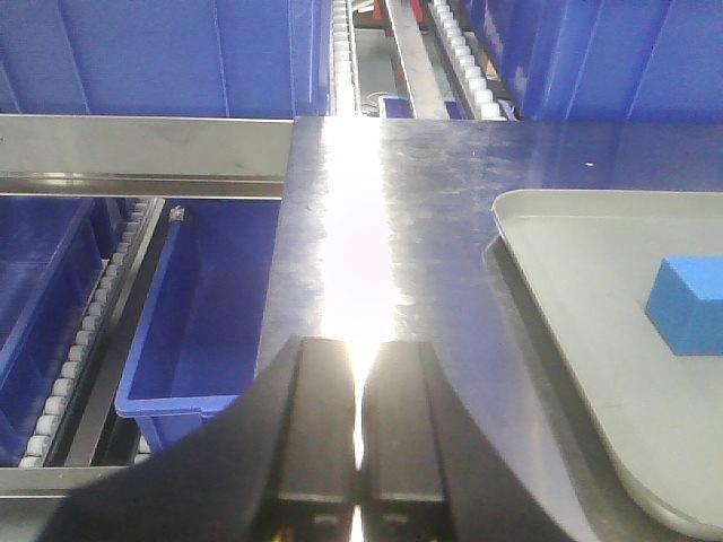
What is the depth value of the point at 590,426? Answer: It's roughly 9.5in from the lens.
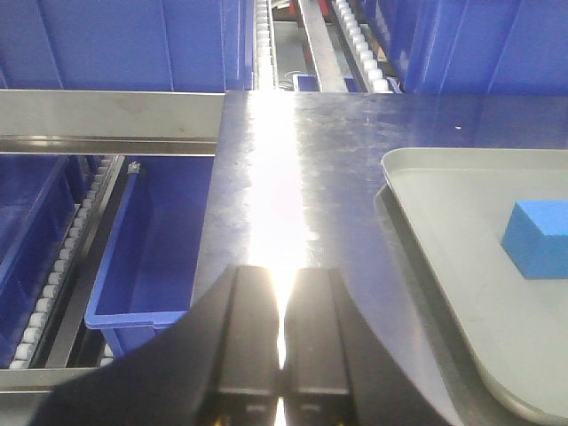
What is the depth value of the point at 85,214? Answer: It's roughly 45.7in from the lens.
